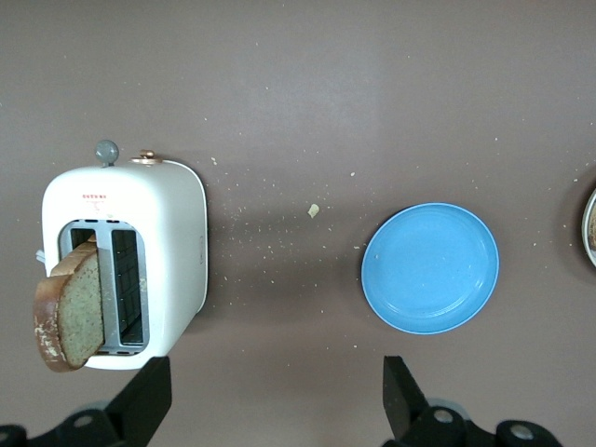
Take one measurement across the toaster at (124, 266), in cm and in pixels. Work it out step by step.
Actual span ≈ 22.4 cm
Endpoints: (124, 162), (124, 369)
Span in pixels = 369 − 162 = 207 px
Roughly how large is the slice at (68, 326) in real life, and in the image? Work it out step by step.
Actual span ≈ 10.3 cm
Endpoints: (64, 258), (71, 369)
Span in pixels = √((71 − 64)² + (369 − 258)²) = 111 px
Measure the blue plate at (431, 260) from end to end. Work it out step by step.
Actual span ≈ 19.8 cm
Endpoints: (381, 317), (479, 219)
Span in pixels = √((479 − 381)² + (317 − 219)²) = 139 px
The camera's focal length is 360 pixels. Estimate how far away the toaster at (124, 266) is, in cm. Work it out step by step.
Depth = focal length × actual span / span in pixels = 360 × 22.4 / 207 = 39.0 cm
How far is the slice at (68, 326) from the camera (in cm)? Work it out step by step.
Depth = focal length × actual span / span in pixels = 360 × 10.3 / 111 = 33.4 cm
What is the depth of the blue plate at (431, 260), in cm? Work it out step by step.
Depth = focal length × actual span / span in pixels = 360 × 19.8 / 139 = 51.3 cm
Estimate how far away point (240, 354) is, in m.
0.57
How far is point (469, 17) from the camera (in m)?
0.47
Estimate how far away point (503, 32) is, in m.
0.47
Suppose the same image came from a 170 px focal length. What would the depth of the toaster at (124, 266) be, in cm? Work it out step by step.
Depth = focal length × actual span / span in pixels = 170 × 22.4 / 207 = 18.4 cm
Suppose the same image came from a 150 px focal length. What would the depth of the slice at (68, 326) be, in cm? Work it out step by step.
Depth = focal length × actual span / span in pixels = 150 × 10.3 / 111 = 13.9 cm
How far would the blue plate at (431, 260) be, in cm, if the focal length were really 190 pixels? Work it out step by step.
Depth = focal length × actual span / span in pixels = 190 × 19.8 / 139 = 27.1 cm
